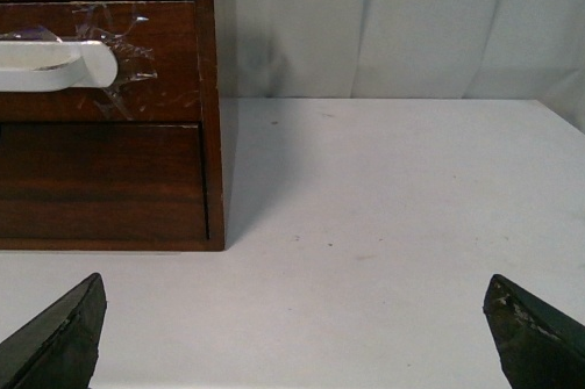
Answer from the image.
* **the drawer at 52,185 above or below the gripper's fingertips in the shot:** Above
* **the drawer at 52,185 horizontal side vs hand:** Left
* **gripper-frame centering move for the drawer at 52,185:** Left: 0.16 m; down: 0.11 m
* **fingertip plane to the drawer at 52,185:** 0.23 m
